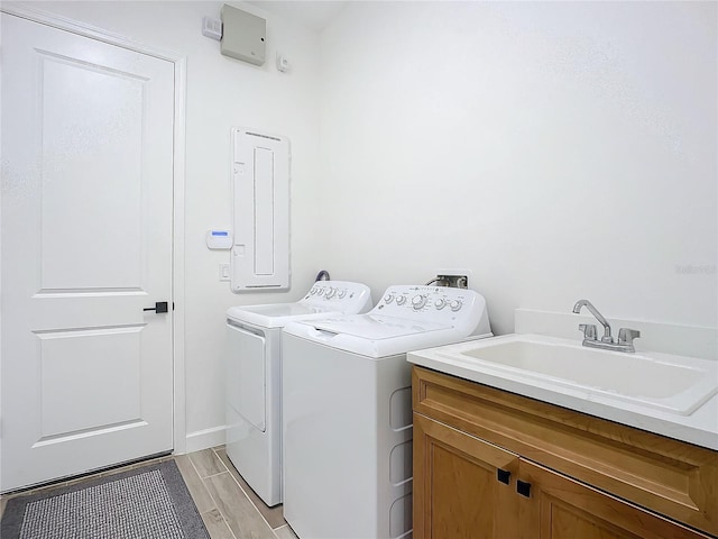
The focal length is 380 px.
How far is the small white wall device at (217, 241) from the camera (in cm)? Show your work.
Endpoints: (206, 240), (232, 240)
Actual span ≈ 16.8 cm
Apparent span = 232 - 206 = 26 px
Depth = focal length * actual span / apparent span = 380 * 16.8 / 26 = 245.5 cm
